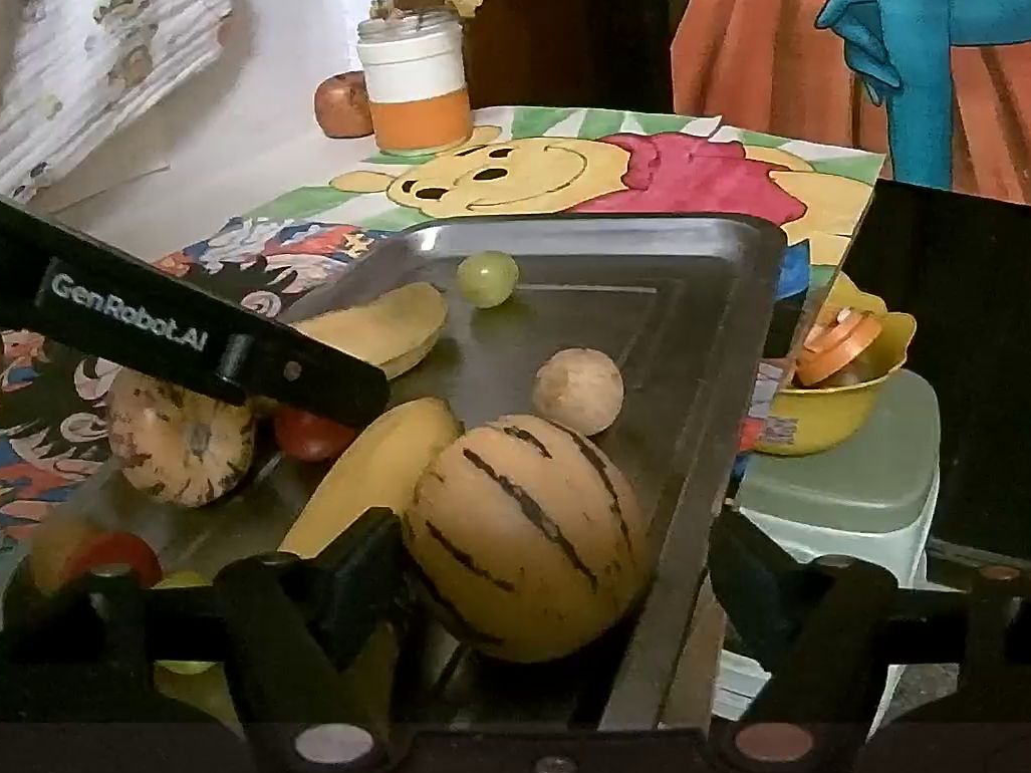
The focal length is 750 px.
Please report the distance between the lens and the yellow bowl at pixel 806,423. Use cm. 59.2
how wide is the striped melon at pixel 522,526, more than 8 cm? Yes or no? no
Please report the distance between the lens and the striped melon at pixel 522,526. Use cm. 12.5
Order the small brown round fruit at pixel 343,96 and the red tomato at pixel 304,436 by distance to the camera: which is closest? red tomato
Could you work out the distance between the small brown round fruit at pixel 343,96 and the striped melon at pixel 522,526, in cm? 57.5
